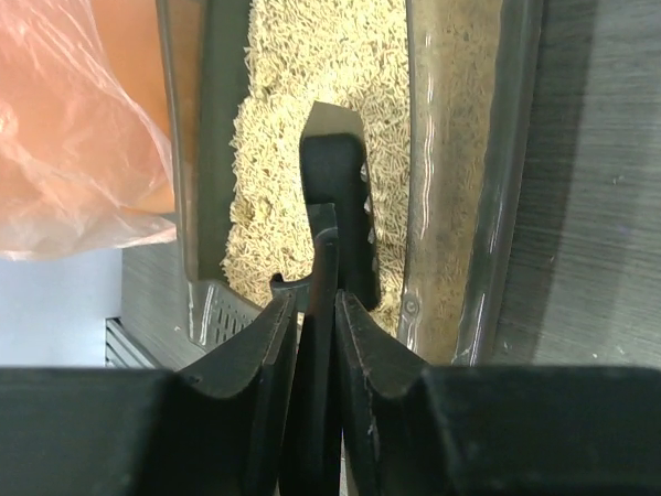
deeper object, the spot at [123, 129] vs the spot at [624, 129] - the spot at [123, 129]
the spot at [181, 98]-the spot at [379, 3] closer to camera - the spot at [379, 3]
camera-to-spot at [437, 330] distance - 18.8 centimetres
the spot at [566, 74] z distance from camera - 21.4 centimetres
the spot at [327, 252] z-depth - 16.8 centimetres
